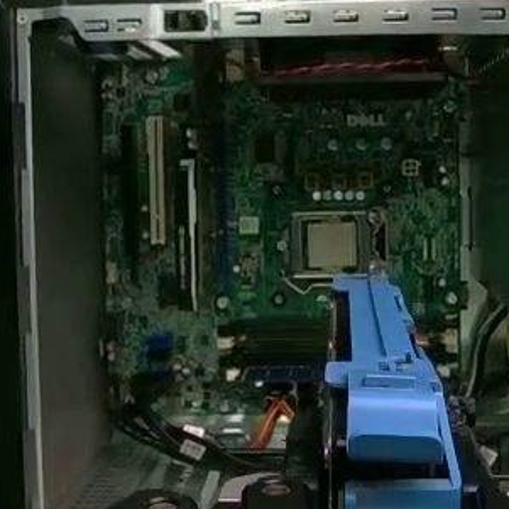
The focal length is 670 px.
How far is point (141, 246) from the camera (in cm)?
45.8
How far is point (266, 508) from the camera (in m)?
0.104
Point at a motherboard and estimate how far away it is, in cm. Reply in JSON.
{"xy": [247, 190], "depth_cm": 45.8}
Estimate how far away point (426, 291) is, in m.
0.458
